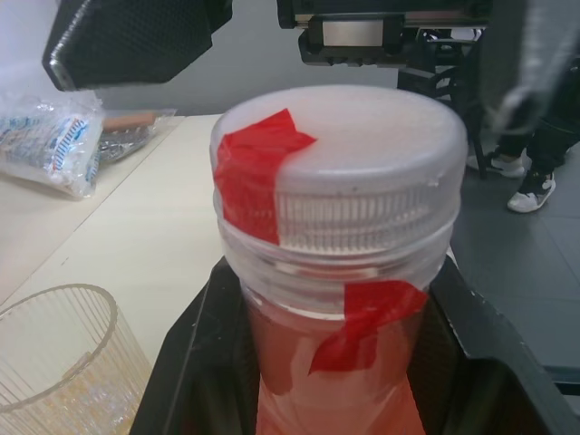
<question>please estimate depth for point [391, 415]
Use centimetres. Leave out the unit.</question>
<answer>7.3</answer>
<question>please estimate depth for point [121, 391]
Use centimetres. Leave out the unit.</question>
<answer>16.8</answer>
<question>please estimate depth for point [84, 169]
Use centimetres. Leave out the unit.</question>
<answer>45.1</answer>
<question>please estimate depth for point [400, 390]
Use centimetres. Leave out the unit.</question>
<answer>7.0</answer>
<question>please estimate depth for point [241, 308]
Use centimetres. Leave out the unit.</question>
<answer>6.2</answer>
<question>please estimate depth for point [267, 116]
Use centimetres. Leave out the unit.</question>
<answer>6.2</answer>
